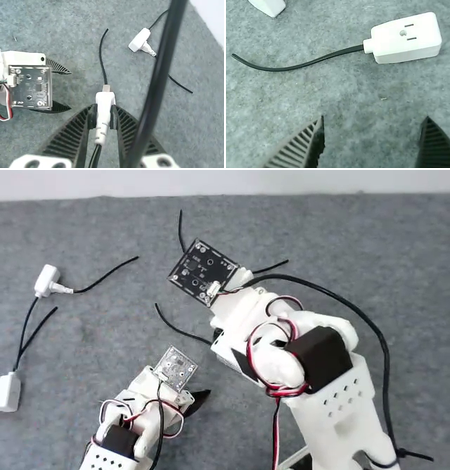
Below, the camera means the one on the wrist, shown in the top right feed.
How wide is the socket @ (x=404, y=38), so I know how far to open the claw?
A. 0.8 centimeters
B. 2.0 centimeters
C. 1.2 centimeters
D. 3.3 centimeters
D. 3.3 centimeters
The socket @ (x=404, y=38): how long?
A. 2.6 centimeters
B. 5.7 centimeters
B. 5.7 centimeters
How far is the socket @ (x=404, y=38) from where the picture was taken?
A. 15.4 centimeters
B. 27.6 centimeters
C. 4.8 centimeters
D. 8.6 centimeters
A. 15.4 centimeters
